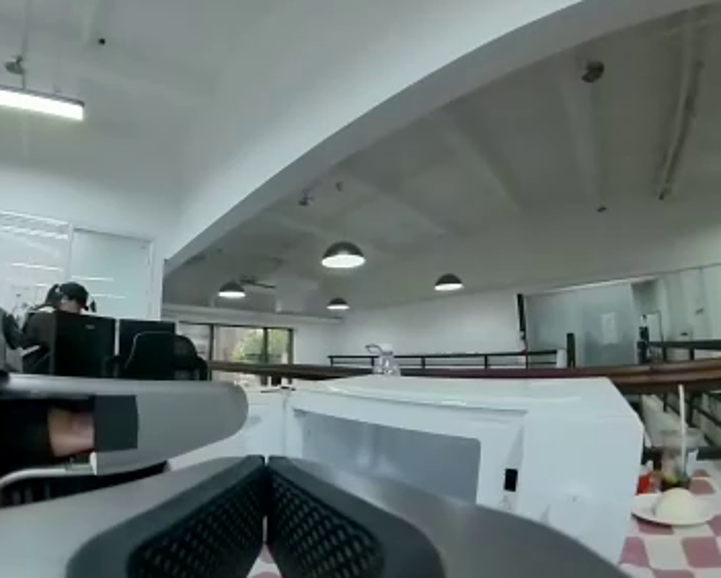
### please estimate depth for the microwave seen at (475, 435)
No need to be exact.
0.3 m

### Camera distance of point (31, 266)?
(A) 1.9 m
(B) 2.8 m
A

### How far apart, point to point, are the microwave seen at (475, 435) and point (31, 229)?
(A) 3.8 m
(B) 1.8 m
A

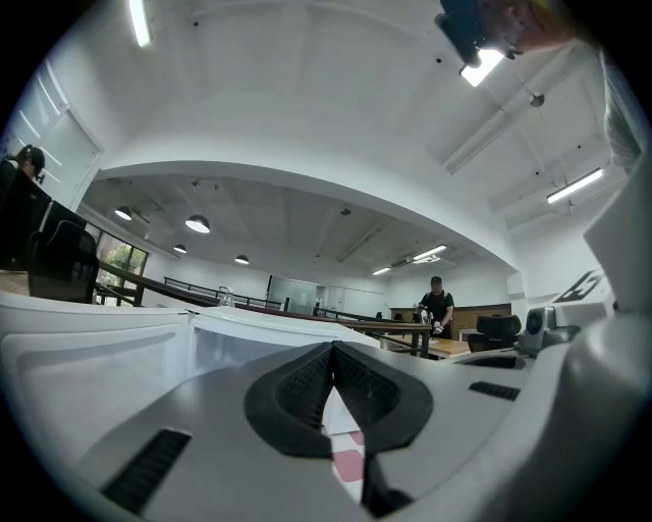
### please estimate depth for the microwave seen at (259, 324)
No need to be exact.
0.3 m

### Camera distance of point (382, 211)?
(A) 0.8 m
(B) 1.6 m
B

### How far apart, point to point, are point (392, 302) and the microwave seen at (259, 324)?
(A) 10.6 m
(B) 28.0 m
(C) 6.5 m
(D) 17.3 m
C

